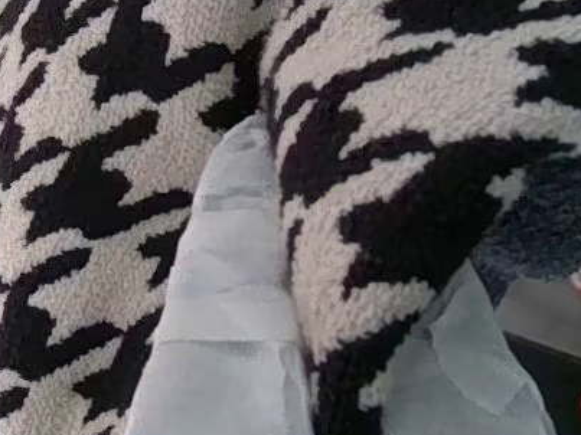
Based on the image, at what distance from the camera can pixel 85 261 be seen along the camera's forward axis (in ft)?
0.472

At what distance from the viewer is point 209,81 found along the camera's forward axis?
0.138 m

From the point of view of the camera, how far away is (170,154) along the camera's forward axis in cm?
14.0

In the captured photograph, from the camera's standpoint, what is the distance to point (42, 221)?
150 millimetres

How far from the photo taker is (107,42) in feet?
0.490

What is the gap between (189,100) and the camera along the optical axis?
0.139m
